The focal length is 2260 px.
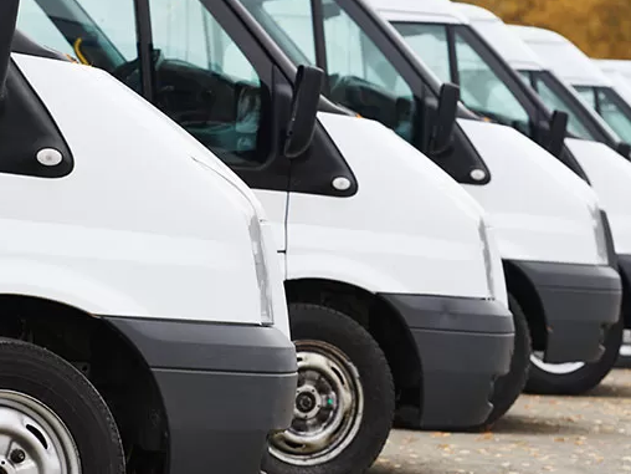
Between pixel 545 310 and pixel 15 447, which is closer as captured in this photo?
pixel 15 447

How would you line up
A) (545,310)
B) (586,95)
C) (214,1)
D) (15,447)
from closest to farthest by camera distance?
1. (15,447)
2. (214,1)
3. (545,310)
4. (586,95)

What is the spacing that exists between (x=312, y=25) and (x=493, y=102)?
324cm

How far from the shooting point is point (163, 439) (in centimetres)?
667

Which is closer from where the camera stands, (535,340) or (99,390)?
(99,390)

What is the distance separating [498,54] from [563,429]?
240 centimetres

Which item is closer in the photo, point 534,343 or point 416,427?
point 416,427

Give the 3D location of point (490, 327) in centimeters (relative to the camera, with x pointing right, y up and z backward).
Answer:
(73, -38, -945)

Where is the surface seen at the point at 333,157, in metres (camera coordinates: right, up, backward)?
(0.07, 0.32, -9.11)

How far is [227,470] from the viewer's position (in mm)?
6549

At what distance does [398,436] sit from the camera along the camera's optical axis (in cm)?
1215

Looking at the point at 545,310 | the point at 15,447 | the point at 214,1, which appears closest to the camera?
the point at 15,447

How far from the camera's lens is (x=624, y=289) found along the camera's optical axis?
1494cm

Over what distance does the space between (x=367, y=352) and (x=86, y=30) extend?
1759mm

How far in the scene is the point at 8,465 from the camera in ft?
20.3

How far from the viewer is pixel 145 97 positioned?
8827 millimetres

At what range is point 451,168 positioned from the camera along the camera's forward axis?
37.6ft

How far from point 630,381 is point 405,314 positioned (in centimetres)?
730

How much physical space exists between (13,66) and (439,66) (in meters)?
7.30

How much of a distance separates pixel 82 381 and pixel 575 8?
29.3 meters

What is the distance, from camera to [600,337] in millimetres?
12370

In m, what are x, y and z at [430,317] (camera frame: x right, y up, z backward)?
(0.48, -0.33, -9.38)

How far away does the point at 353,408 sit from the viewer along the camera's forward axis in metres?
9.33
